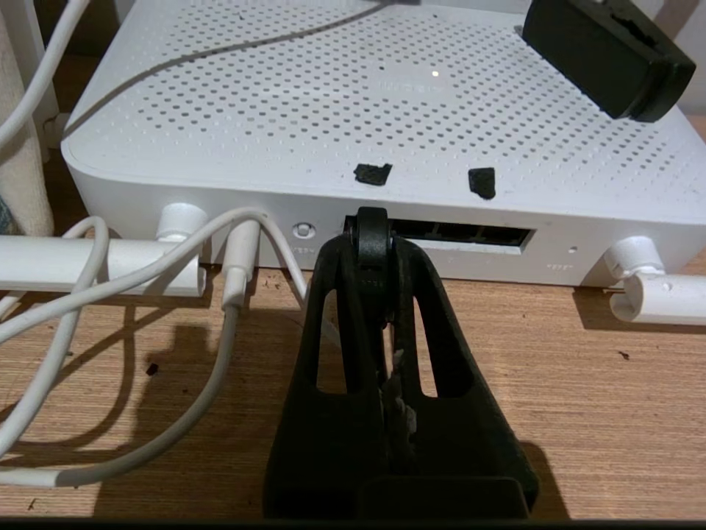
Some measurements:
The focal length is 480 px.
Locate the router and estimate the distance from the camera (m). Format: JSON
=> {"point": [373, 96], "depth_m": 0.154}
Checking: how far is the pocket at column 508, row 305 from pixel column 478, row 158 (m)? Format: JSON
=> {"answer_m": null}
